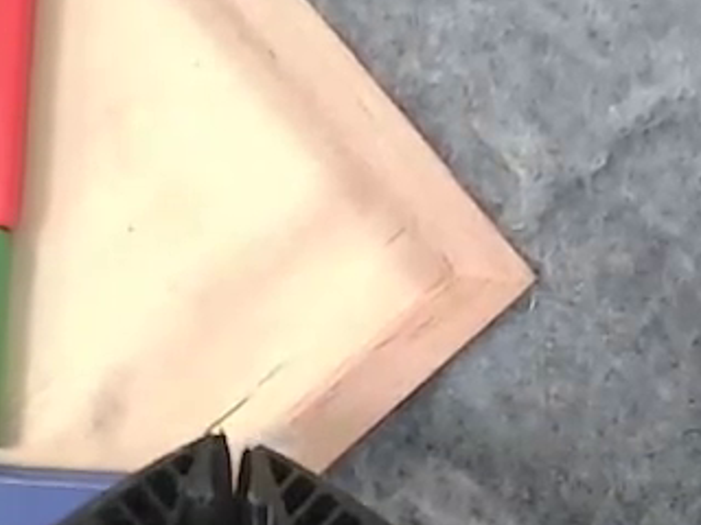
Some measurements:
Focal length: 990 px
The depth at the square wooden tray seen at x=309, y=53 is 17.0cm.
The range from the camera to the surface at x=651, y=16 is 18.4cm.
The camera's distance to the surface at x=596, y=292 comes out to 18.0cm.
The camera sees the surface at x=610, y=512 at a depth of 17.9cm.
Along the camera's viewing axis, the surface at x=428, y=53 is 17.7cm out.
